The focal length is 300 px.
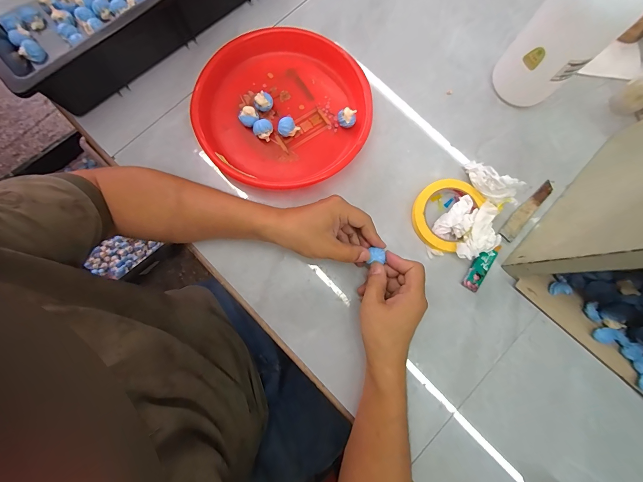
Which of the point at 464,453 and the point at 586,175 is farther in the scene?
the point at 586,175

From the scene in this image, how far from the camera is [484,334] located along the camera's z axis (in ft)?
1.359

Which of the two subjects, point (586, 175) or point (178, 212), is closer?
point (178, 212)

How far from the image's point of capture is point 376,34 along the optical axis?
490 millimetres

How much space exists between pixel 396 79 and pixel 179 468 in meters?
0.570

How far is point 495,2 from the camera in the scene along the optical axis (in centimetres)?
48.8

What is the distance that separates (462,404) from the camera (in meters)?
0.396

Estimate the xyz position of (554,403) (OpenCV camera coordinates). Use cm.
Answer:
(31.1, 21.7, 39.6)

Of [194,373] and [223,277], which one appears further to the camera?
[223,277]

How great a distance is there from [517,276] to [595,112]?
0.311m

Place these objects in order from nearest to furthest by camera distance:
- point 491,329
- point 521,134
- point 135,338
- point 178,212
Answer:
point 135,338 < point 178,212 < point 491,329 < point 521,134

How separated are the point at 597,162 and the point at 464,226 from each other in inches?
9.03

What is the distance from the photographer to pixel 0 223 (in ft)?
0.841

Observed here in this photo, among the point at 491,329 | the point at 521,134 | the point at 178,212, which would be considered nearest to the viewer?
the point at 178,212

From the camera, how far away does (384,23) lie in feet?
1.615

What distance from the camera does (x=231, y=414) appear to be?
41.4cm

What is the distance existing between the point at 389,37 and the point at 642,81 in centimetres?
37.6

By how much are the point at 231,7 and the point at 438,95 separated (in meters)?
0.368

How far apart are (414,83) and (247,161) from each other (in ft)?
0.980

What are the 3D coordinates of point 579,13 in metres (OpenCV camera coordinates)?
(0.298, -0.263, 0.336)

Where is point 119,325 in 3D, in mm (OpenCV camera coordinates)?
(-205, 85, 308)

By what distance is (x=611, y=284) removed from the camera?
397mm

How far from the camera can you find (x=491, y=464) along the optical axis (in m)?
0.379
